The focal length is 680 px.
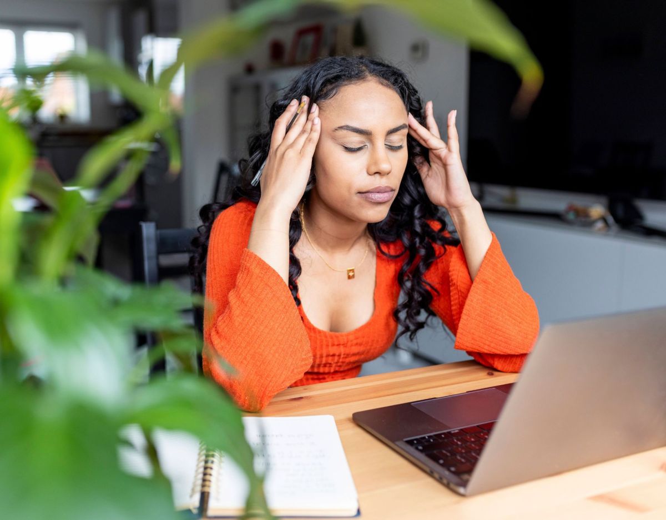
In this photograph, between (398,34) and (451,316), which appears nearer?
(451,316)

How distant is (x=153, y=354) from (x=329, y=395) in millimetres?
687

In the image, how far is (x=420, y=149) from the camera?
146 cm

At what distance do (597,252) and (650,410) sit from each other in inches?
61.3

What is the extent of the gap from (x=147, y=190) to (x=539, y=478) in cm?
584

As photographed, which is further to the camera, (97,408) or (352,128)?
(352,128)

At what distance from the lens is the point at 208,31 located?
0.24 m

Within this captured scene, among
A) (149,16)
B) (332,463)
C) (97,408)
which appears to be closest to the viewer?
(97,408)

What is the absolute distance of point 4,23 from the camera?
28.1 ft

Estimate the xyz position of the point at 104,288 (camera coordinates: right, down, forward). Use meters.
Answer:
(-0.11, 0.01, 0.31)

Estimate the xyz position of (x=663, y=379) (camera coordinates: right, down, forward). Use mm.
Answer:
(357, 129, 730)

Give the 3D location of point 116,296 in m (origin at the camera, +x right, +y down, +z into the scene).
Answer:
(-0.10, 0.02, 0.31)

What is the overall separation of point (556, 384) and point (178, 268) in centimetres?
277

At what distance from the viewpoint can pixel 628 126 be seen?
232 centimetres

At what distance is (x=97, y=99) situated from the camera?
29.3 feet

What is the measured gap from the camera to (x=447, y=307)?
141 cm

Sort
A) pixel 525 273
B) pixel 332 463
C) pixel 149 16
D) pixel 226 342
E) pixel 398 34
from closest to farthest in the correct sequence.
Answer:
pixel 332 463 → pixel 226 342 → pixel 525 273 → pixel 398 34 → pixel 149 16

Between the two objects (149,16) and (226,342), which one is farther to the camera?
(149,16)

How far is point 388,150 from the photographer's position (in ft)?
4.08

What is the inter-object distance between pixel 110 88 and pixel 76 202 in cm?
5

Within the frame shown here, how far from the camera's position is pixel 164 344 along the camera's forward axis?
330 mm

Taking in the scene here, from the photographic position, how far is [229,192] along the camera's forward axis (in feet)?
5.03

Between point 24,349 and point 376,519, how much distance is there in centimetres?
46
